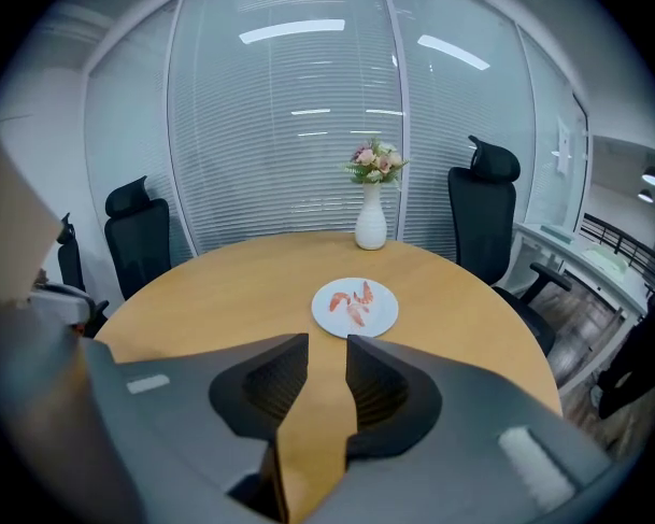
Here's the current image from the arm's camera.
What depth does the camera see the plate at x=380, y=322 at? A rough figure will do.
24 cm
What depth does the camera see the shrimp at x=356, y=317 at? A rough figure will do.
26 cm
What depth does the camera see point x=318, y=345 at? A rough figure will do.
23 cm
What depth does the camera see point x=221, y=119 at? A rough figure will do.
49 cm
